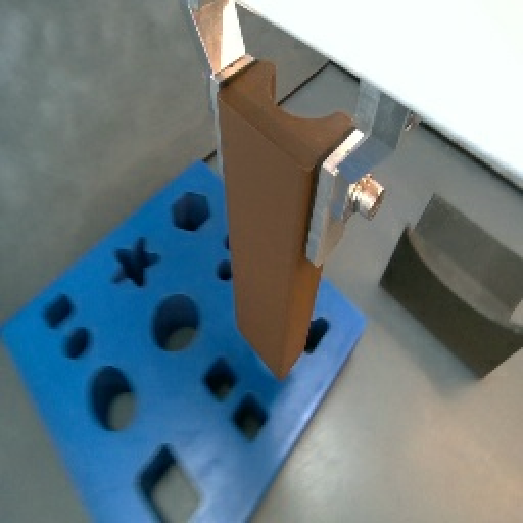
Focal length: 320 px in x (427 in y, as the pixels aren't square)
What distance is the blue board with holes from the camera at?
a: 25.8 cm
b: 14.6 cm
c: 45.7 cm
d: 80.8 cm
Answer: a
